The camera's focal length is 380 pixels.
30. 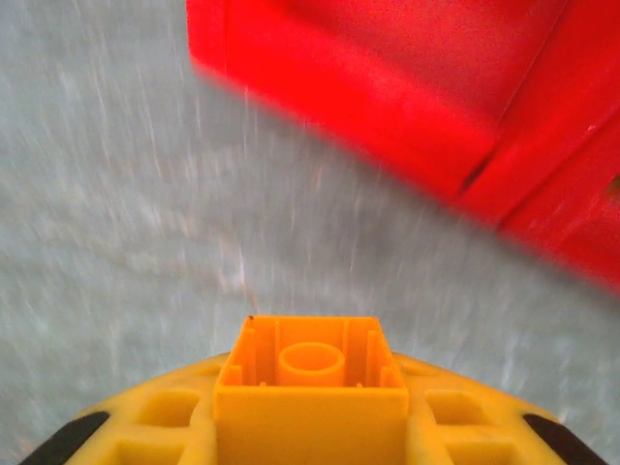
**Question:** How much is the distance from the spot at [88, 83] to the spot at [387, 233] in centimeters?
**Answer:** 14.9

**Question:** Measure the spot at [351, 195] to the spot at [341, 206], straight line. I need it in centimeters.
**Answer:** 0.6

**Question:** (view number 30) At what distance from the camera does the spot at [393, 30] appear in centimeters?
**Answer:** 15.3

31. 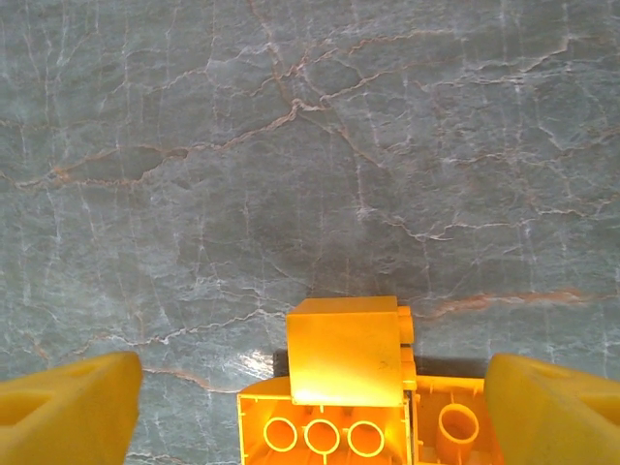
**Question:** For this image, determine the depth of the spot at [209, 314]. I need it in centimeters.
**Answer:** 17.1

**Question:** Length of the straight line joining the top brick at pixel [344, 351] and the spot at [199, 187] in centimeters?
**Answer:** 9.7

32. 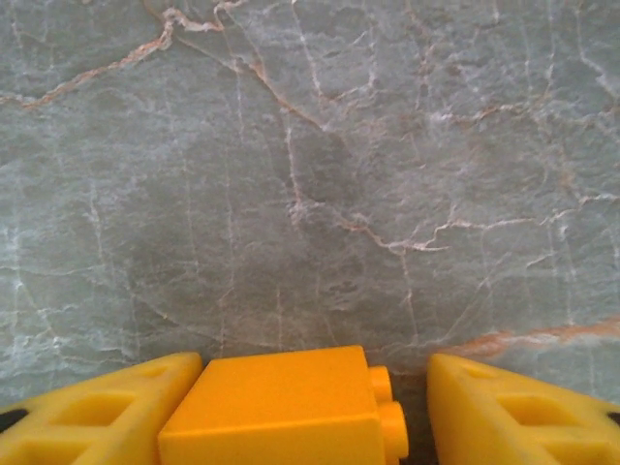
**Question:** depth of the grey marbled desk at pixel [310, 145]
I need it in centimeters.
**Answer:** 9.0

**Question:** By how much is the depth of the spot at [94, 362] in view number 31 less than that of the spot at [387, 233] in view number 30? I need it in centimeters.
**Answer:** 7.2

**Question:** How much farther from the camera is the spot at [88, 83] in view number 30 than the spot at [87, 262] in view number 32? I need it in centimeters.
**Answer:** 7.5

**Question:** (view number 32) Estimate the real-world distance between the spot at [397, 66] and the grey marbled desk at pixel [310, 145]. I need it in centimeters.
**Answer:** 2.7

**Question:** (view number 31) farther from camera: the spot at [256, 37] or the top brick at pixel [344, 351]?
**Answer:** spot at [256, 37]

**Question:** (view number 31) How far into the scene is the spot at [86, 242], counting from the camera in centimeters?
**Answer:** 18.4

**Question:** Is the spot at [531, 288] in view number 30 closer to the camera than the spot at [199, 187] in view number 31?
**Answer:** yes

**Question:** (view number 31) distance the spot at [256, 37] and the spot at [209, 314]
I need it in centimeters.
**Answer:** 12.4

